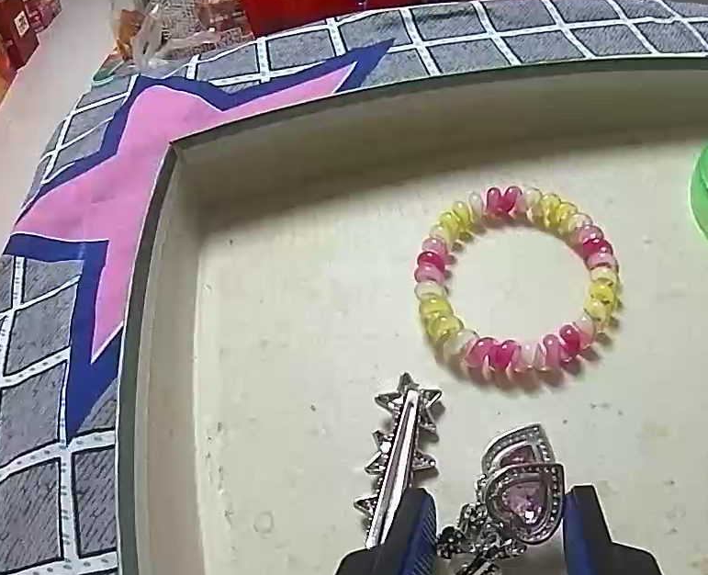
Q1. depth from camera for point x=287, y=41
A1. about 0.313 meters

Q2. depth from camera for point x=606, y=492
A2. about 0.124 meters

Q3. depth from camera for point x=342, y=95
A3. about 0.200 meters

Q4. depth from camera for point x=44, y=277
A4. about 0.226 meters

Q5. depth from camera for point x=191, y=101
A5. about 0.285 meters

